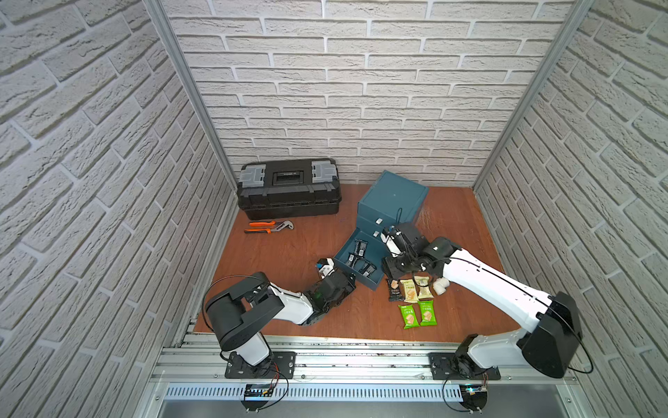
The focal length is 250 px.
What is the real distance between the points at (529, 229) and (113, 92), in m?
1.298
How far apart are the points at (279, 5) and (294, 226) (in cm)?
74.0
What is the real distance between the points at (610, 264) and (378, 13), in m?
0.914
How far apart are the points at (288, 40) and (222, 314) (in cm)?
79.3
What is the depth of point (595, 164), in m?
0.670
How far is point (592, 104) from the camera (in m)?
0.682
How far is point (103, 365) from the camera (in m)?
0.585
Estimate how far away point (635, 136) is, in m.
0.576
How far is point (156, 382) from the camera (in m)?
0.733
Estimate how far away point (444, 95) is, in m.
0.926
